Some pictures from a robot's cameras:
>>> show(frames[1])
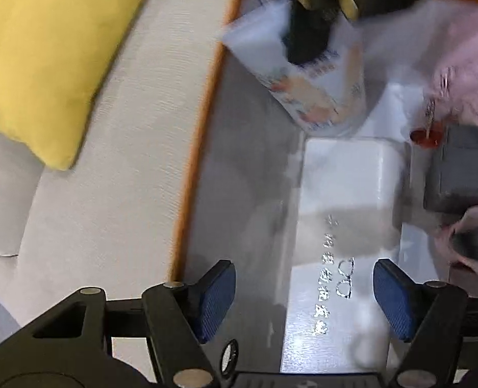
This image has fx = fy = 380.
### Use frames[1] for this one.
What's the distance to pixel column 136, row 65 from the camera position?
Approx. 42.4 cm.

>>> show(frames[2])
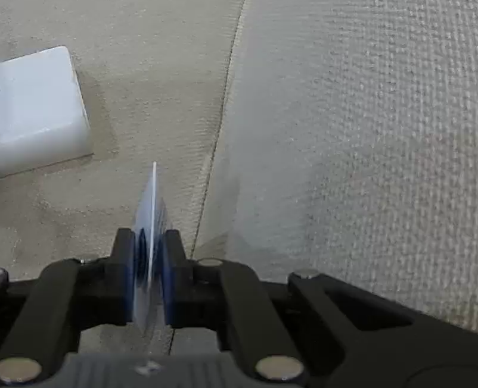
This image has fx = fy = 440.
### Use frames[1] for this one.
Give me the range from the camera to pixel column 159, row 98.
Approx. 39.3 cm.

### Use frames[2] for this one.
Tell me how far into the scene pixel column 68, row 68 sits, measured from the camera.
Approx. 21.3 cm.

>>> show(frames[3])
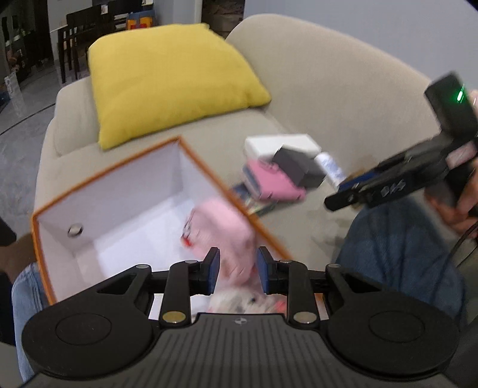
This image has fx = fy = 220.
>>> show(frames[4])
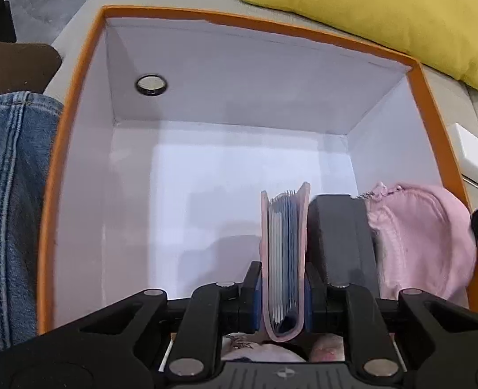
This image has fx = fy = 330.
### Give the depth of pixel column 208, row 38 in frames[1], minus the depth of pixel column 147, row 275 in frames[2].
25.7 cm.

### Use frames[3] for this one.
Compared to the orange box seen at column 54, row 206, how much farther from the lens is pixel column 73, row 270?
Approx. 3.2 cm.

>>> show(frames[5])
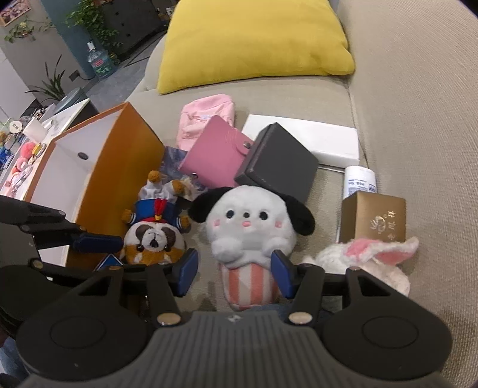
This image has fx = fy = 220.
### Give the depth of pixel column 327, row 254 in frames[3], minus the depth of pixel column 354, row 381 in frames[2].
26.2 cm.

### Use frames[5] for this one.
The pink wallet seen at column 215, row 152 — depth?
Approx. 24.6 cm.

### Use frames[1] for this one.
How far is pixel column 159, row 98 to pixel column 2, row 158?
Approx. 23.1 cm.

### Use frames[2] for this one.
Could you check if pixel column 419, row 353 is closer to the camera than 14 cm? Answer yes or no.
Yes.

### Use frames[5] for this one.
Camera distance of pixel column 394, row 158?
Approx. 20.9 cm.

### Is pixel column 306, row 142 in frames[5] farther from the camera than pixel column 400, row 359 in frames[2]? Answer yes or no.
Yes.

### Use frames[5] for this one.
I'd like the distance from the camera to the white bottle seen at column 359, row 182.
Approx. 23.2 cm.

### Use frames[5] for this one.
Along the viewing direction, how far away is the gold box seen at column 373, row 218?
Approx. 17.9 cm.

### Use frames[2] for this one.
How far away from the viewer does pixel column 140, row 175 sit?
Approx. 23.6 cm.

